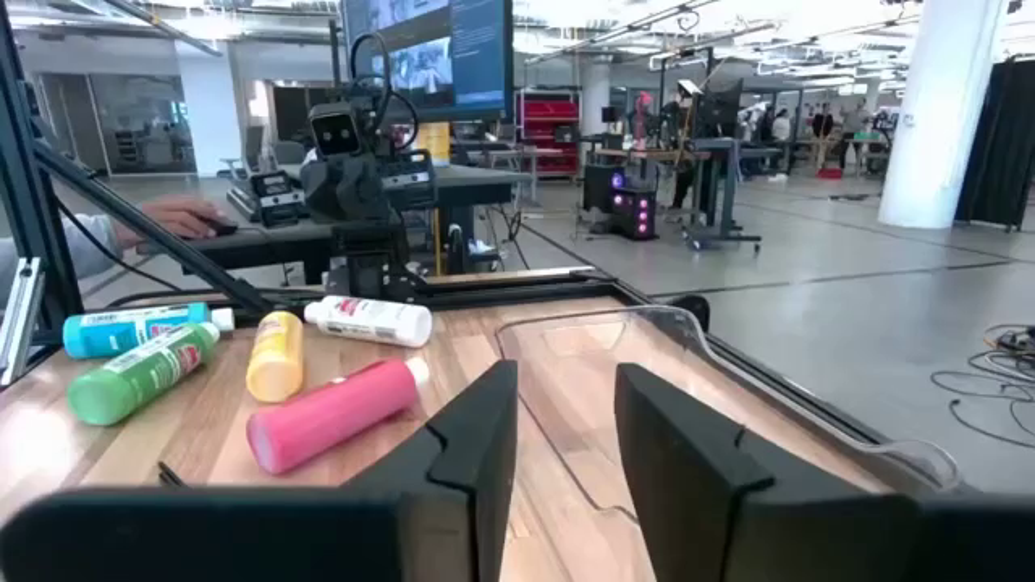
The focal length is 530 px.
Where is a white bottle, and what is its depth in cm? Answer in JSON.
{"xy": [369, 317], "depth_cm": 62.3}
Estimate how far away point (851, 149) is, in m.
6.164
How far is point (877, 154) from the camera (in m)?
6.107
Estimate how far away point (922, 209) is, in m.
5.092
